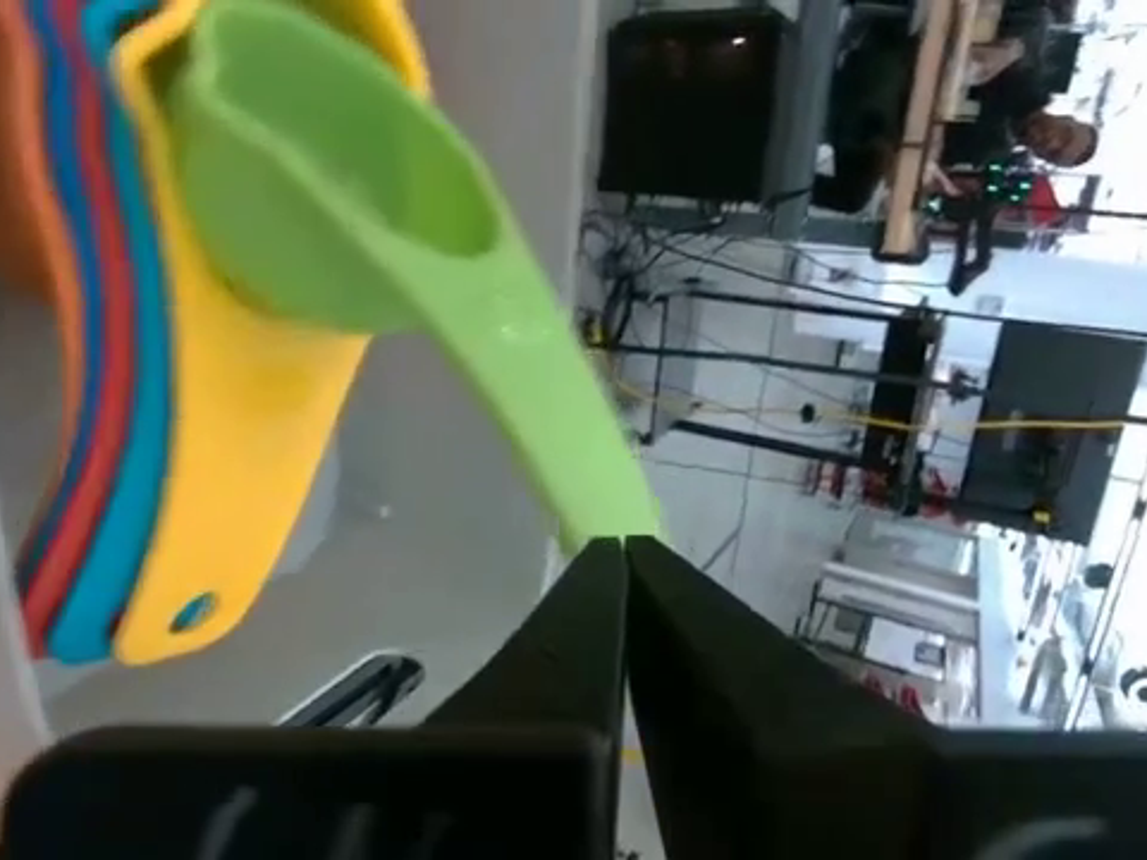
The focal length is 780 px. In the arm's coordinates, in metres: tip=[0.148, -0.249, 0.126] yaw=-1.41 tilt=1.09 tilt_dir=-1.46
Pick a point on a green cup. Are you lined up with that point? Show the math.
Green cup: at (340, 194)
Spot straight below the gripper: (260, 463)
Offset right in the image ≈ 0.003 m
Offset up in the image ≈ 0.047 m
Image right, in the arm's axes = (cos(yaw), sin(yaw)) = (cos(-1.41), sin(-1.41)) = (0.160, -0.987)
Image up, in the arm's axes = (-sin(yaw), cos(yaw)) = (0.987, 0.160)
Move = offset right * image right + offset up * image up = 0.003 * (0.160, -0.987) + 0.047 * (0.987, 0.160) = (0.047, 0.005) m
New position = tip + move = (0.148, -0.249) + (0.047, 0.005) = (0.195, -0.244) m
Length of the move = sqrt(0.047^2 + 0.005^2) = 0.047 m
Lined up (within 0.02 m)? 0.047 >= 0.02, so no
